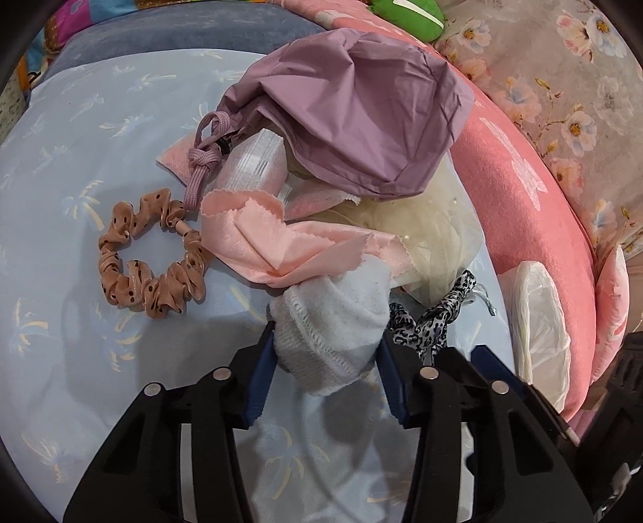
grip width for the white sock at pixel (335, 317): 5.3 cm
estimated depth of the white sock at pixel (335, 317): 9.6 cm
